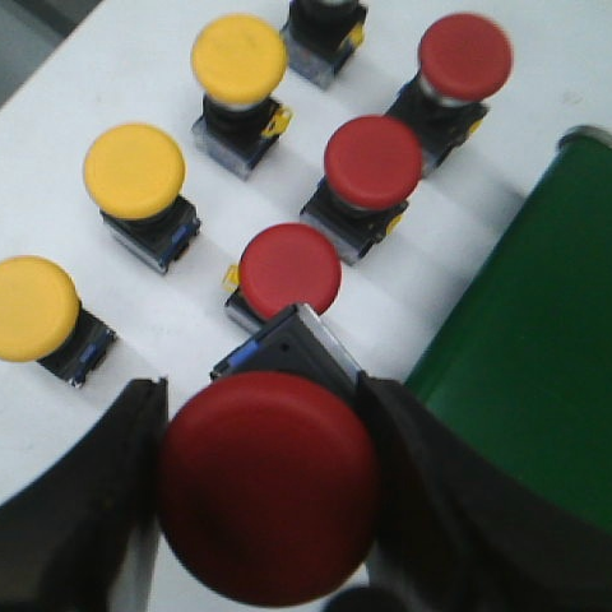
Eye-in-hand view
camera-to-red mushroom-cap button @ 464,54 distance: 25.5 cm
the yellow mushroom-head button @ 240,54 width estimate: 3.8 cm
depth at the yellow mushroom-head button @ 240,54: 25.2 cm
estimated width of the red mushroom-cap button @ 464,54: 3.8 cm
